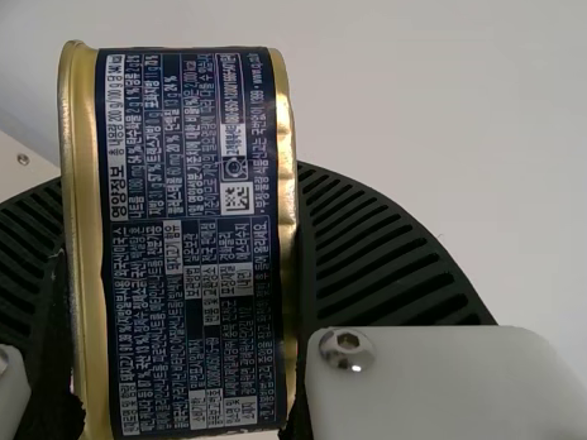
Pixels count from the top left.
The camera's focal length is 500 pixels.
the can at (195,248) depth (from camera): 4.0 inches.
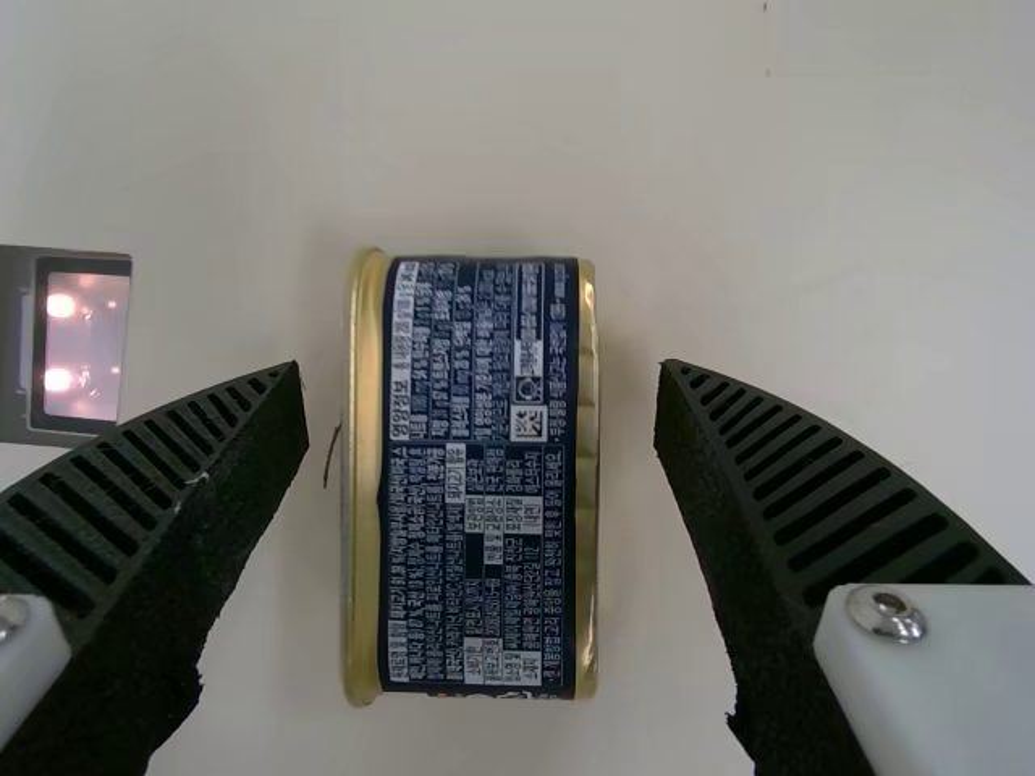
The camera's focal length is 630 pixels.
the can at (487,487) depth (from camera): 5.2 inches.
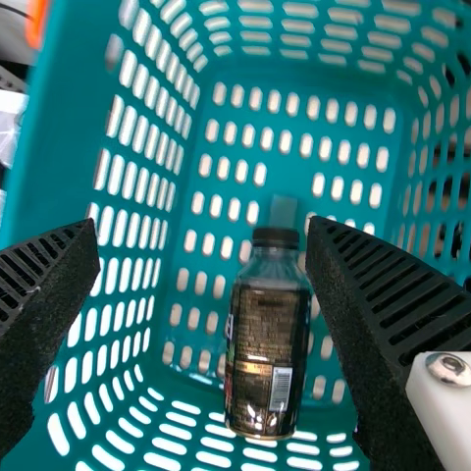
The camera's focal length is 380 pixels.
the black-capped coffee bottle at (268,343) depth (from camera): 11.7 inches.
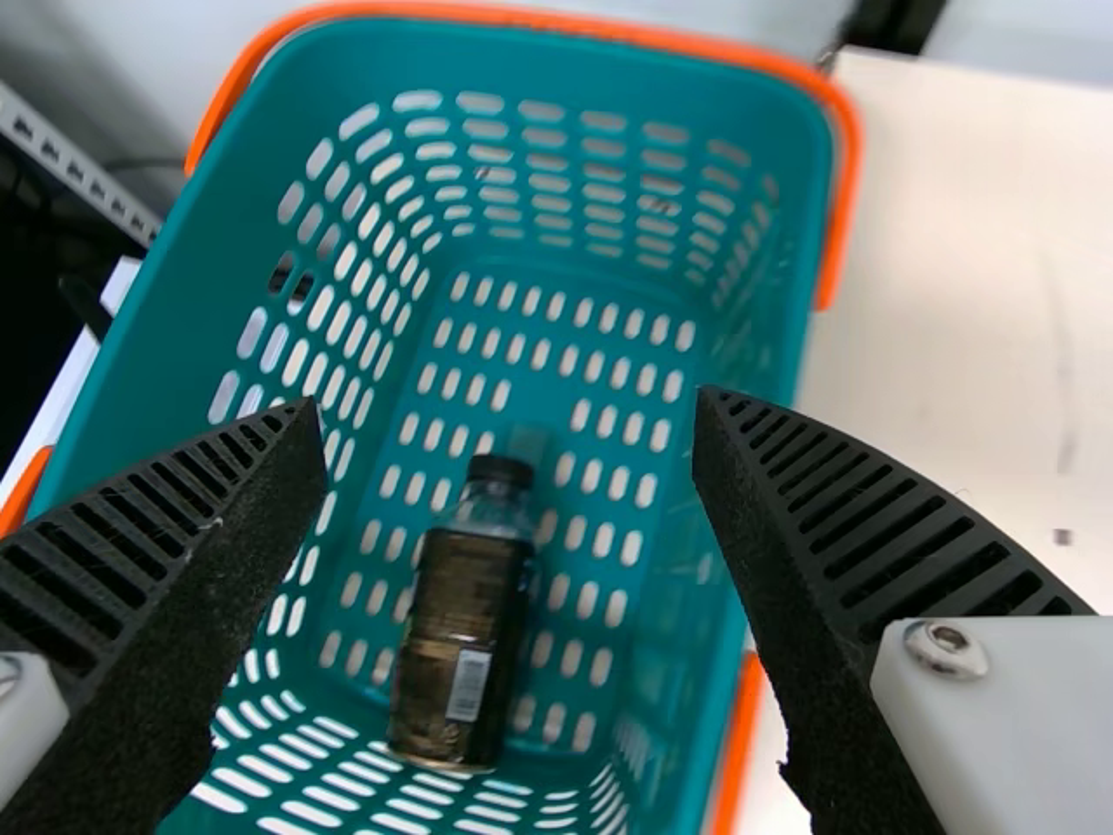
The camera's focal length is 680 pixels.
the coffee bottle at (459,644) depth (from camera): 14.0 inches.
